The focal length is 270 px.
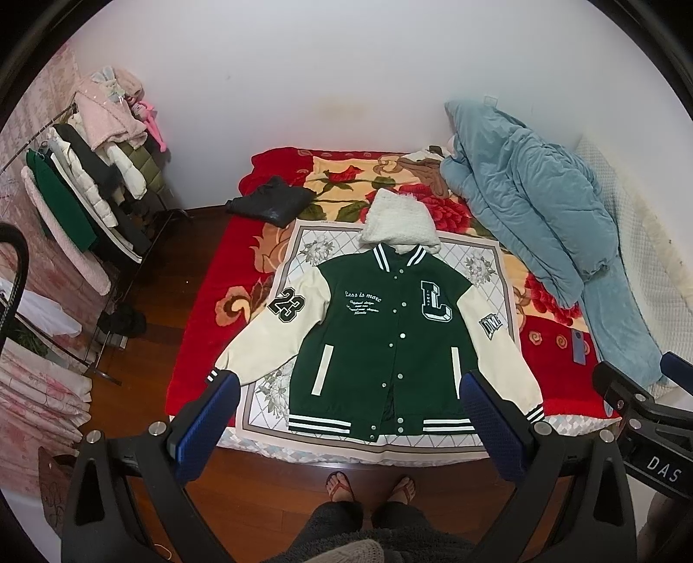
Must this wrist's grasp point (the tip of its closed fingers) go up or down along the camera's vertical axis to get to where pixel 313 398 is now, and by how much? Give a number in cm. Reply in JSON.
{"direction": "down", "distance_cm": 22.9}

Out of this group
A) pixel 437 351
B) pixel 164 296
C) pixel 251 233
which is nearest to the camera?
pixel 437 351

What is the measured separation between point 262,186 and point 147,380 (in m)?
1.237

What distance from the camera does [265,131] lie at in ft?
4.025

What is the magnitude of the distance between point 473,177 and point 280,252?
0.900 m

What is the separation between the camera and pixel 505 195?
2.901 ft

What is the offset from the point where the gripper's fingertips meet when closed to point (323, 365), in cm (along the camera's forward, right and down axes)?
(57.2, -7.2, 15.4)

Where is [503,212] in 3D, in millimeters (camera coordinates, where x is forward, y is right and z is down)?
(903, 630, -347)

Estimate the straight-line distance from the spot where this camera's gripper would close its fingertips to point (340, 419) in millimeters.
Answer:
554

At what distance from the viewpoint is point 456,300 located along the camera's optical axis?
2.661ft

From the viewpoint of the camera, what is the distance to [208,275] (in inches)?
34.49

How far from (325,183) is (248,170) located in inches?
26.63

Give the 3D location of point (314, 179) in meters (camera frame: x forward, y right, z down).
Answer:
(1.161, -0.169, -0.563)

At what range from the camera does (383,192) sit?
97.2 centimetres

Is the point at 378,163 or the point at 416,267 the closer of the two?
the point at 416,267

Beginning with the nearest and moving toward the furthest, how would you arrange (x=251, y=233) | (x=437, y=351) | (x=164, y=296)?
1. (x=437, y=351)
2. (x=251, y=233)
3. (x=164, y=296)

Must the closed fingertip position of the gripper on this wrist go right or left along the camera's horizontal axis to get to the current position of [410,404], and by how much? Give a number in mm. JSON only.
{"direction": "right", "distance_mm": 159}

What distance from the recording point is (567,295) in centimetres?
76.4

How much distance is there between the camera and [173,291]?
4.564 ft

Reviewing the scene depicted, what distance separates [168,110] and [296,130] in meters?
0.862

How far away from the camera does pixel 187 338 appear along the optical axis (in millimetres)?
746

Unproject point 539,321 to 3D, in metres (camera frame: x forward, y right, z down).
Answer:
(0.759, 0.679, 0.087)

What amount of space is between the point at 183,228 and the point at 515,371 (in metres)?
2.185

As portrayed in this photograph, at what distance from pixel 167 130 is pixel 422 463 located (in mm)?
2100

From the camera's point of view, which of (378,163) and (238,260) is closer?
(238,260)

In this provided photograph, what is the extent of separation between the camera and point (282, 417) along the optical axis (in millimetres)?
630
